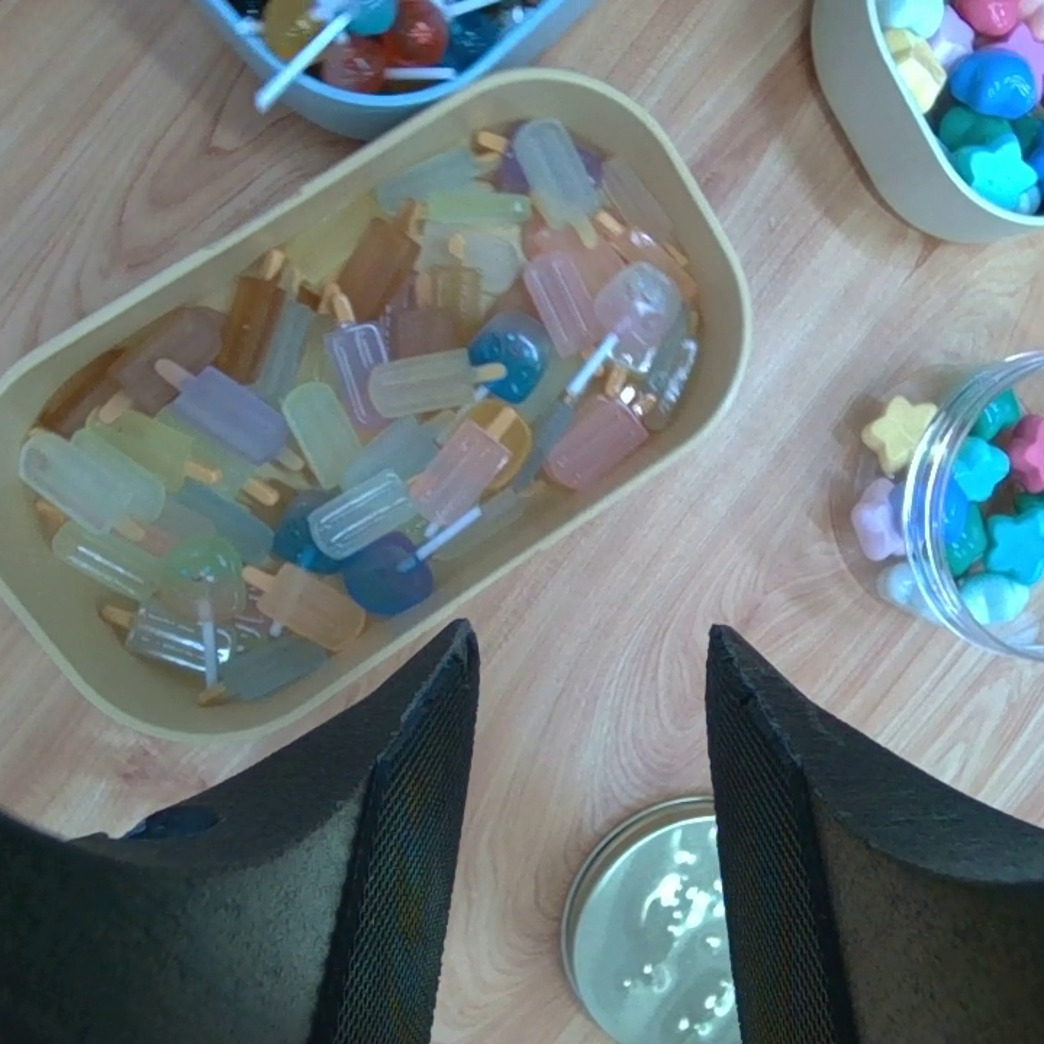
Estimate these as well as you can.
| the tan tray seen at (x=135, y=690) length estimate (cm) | 19 |
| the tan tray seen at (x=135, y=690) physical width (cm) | 11 |
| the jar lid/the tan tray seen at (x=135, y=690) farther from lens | jar lid |
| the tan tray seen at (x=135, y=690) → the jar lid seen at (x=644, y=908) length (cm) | 16 |
